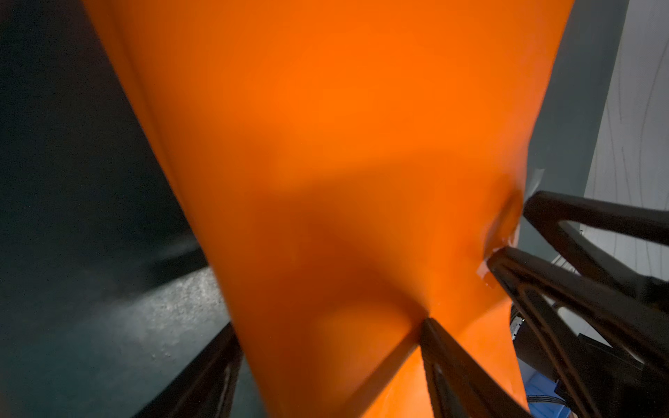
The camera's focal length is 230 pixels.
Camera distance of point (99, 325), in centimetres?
~9.6 cm

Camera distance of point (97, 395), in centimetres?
~10.2 cm

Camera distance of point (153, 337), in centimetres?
~10.7 cm

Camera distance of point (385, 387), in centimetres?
~9.2 cm

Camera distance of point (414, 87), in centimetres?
~5.9 cm

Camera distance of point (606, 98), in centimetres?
~36.6 cm

